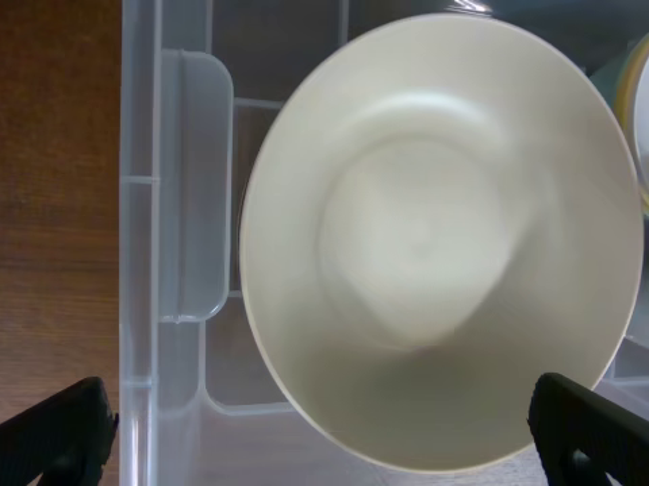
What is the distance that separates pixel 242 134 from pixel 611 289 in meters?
0.213

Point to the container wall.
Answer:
(164, 203)

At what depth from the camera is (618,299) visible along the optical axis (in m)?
0.225

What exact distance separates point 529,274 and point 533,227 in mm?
27

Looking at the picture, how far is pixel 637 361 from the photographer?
0.316m

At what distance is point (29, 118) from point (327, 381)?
196 mm

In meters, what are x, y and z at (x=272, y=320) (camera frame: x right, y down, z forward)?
(-0.023, 0.034, 0.191)

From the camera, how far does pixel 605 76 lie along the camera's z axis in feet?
0.836

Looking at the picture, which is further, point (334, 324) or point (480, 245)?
point (480, 245)

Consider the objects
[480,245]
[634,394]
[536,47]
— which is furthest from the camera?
[634,394]

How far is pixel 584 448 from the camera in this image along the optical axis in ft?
0.254

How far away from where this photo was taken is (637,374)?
12.49 inches

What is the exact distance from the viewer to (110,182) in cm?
22.8

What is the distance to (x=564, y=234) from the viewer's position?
244 mm

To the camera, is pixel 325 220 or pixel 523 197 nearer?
pixel 325 220

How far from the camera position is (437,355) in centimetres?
24.3

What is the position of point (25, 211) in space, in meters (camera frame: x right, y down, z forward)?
(-0.151, -0.016, 0.219)

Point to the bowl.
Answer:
[440,243]

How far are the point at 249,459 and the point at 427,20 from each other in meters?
0.246
